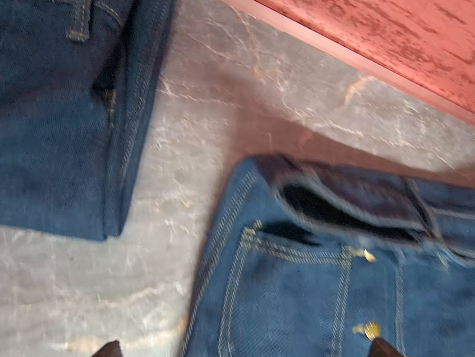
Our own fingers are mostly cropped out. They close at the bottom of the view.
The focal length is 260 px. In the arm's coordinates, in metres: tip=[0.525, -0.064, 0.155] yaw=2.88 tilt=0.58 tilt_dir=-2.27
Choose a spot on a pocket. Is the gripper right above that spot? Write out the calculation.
Pocket: pixel (284, 311)
Going straight down, the gripper lands at: (201, 280)
Gap right in the image ≈ 0.078 m
Gap up in the image ≈ -0.033 m
Image right, in the arm's axes = (cos(yaw), sin(yaw)) = (cos(2.88), sin(2.88)) = (-0.966, 0.259)
Image up, in the arm's axes = (-sin(yaw), cos(yaw)) = (-0.259, -0.966)
Move = gap right × image right + gap up × image up = 0.078 × (-0.966, 0.259) + (-0.033) × (-0.259, -0.966) = (-0.067, 0.052) m
New position = tip + move = (0.525, -0.064) + (-0.067, 0.052) = (0.458, -0.012) m
Distance to move = √((-0.067)² + 0.052²) = 0.085 m
Lined up (within 0.02 m)? 0.085 ≥ 0.02, so no
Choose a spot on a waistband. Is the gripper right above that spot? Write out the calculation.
Waistband: pixel (387, 209)
Going straight down, the gripper lands at: (201, 280)
Gap right in the image ≈ 0.152 m
Gap up in the image ≈ 0.056 m
Image right, in the arm's axes = (cos(yaw), sin(yaw)) = (cos(2.88), sin(2.88)) = (-0.966, 0.259)
Image up, in the arm's axes = (-sin(yaw), cos(yaw)) = (-0.259, -0.966)
Move = gap right × image right + gap up × image up = 0.152 × (-0.966, 0.259) + 0.056 × (-0.259, -0.966) = (-0.161, -0.015) m
New position = tip + move = (0.525, -0.064) + (-0.161, -0.015) = (0.364, -0.079) m
Distance to move = √((-0.161)² + (-0.015)²) = 0.162 m
Lined up (within 0.02 m)? 0.162 ≥ 0.02, so no
